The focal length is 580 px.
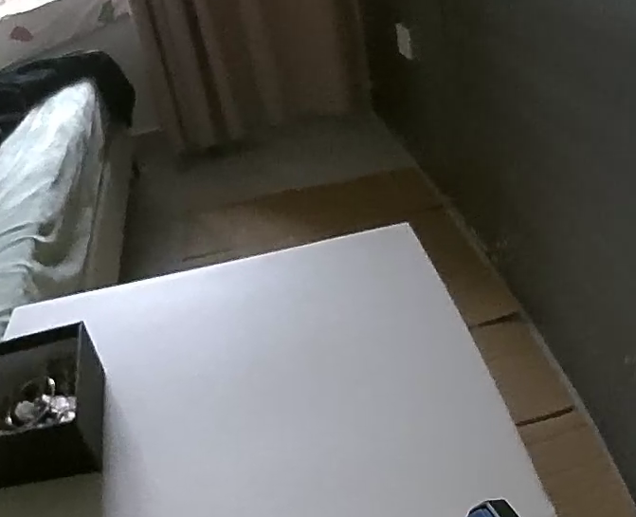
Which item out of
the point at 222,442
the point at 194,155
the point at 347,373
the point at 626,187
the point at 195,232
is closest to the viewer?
the point at 222,442

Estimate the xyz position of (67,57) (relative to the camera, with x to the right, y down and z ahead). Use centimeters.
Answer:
(-62.3, -54.5, 136.4)

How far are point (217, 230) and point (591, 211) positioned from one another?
0.97 meters

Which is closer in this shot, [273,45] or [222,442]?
[222,442]

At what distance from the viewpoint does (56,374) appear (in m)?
0.44

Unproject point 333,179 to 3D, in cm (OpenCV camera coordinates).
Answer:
(4.7, -22.4, 166.5)

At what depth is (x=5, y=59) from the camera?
65.18 inches

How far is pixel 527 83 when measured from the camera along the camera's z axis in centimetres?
93.4

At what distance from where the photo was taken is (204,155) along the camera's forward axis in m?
1.93

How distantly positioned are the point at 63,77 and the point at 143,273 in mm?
551

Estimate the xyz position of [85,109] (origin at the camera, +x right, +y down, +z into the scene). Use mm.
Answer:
(-513, -353, 1231)

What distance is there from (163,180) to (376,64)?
787 mm

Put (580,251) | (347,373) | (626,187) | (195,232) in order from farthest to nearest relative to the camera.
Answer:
(195,232) → (580,251) → (626,187) → (347,373)

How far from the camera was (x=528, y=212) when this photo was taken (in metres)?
1.04

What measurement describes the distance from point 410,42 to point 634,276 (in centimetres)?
94.6

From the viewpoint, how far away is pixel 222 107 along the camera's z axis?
71.22 inches

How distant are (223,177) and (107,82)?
1.562 ft

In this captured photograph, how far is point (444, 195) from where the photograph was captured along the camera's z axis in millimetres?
1502

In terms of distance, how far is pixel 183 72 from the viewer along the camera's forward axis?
1.71 m

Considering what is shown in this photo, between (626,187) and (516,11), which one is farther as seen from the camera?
(516,11)

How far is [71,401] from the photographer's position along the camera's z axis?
41.5 centimetres

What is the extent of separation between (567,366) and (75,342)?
33.06 inches

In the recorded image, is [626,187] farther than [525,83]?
No
